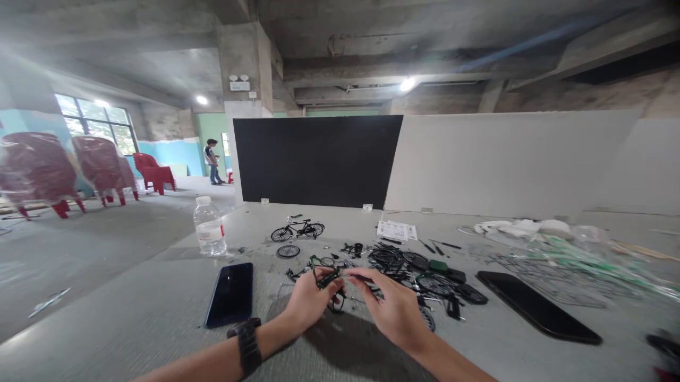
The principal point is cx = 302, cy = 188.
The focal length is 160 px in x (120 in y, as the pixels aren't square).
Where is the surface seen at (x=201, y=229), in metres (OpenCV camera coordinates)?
(-0.290, 0.157, 0.472)

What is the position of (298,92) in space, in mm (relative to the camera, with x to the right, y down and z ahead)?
(-87, -2646, 3429)

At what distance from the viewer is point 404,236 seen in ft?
1.978

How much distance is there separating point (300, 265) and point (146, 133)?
8.041 metres

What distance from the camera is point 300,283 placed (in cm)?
29.9

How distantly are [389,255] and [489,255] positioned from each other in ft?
1.087

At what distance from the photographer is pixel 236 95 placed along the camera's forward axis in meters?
1.918

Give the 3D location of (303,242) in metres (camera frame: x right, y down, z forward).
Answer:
(0.000, 0.240, 0.543)

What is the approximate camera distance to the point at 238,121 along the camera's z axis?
2.757ft

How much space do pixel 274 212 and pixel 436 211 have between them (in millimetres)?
840

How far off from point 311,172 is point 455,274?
796 millimetres

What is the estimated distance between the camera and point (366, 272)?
0.846 feet

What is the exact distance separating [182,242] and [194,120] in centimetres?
636.3

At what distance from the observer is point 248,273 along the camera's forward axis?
412 millimetres

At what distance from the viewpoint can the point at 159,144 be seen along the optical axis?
586.1 centimetres

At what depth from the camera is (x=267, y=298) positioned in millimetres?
337

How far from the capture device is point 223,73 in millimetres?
1829

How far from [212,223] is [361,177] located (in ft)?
2.371
